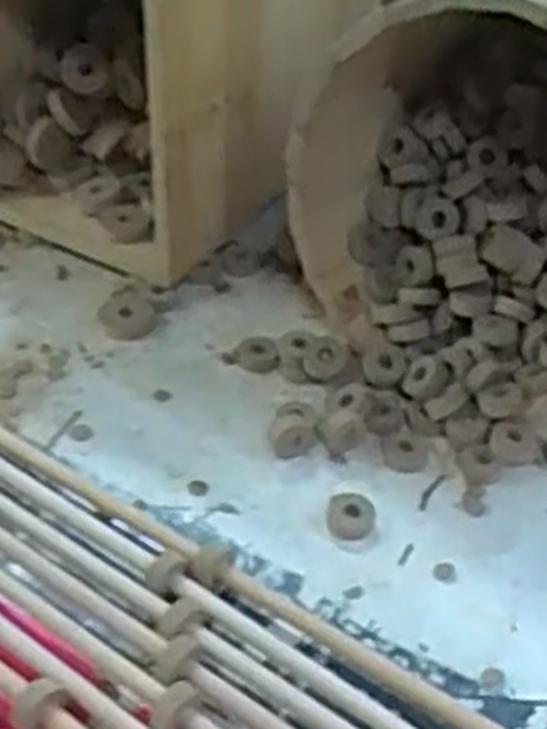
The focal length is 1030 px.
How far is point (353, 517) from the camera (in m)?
0.540
